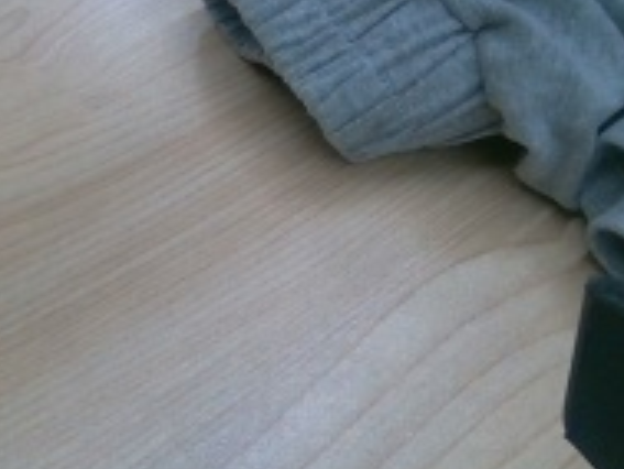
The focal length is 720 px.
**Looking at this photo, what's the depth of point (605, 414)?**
3.8 in

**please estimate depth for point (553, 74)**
7.3 in

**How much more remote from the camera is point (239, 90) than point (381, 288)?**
1.3 in

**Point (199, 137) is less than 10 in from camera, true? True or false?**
True

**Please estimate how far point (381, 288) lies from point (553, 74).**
2.6 in

